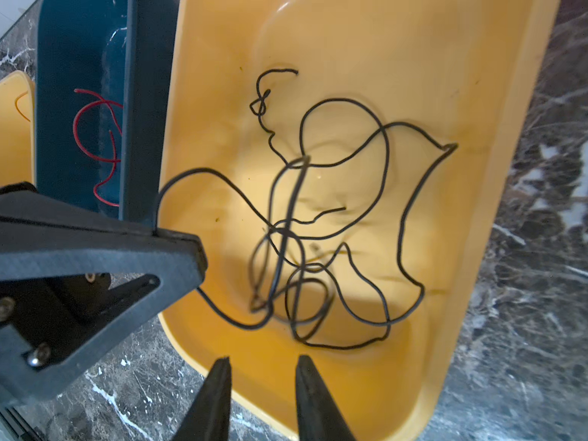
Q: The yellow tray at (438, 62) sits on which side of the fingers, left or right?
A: Right
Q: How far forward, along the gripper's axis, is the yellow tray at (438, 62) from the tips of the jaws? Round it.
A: About 0.09 m
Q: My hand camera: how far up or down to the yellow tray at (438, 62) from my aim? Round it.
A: Up: 0.10 m
